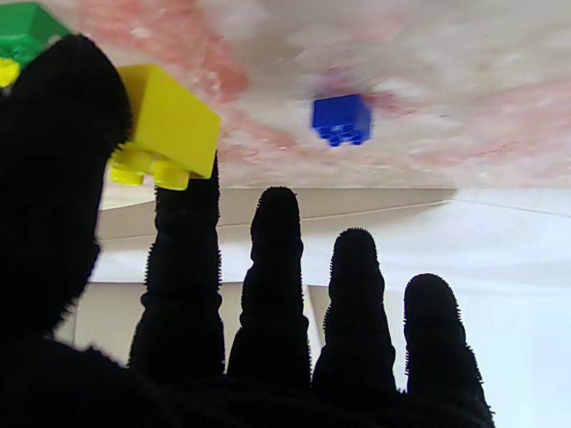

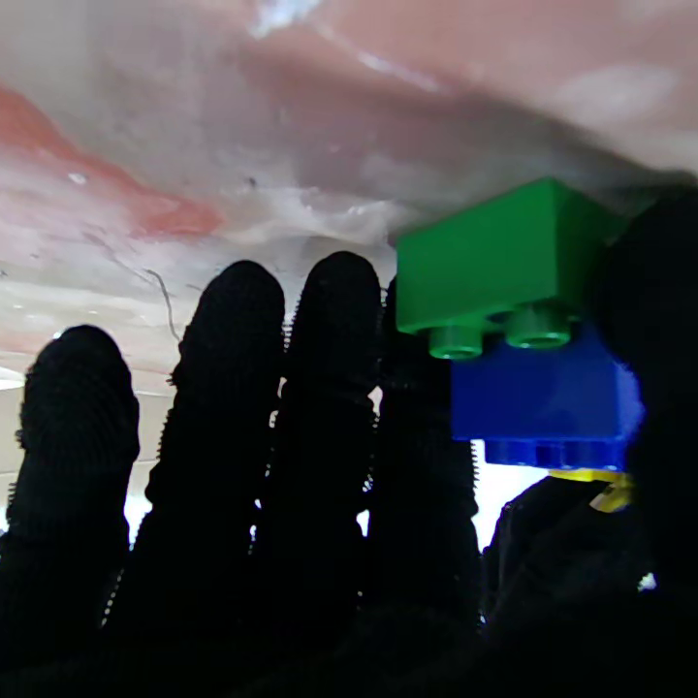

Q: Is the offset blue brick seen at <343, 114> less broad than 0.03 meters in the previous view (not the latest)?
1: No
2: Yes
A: 1: No
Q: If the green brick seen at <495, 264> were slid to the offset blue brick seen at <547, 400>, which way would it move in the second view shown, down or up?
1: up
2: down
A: 2: down
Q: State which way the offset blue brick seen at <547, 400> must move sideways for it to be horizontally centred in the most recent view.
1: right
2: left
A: 2: left
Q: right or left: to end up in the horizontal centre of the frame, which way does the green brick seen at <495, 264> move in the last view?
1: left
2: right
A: 1: left
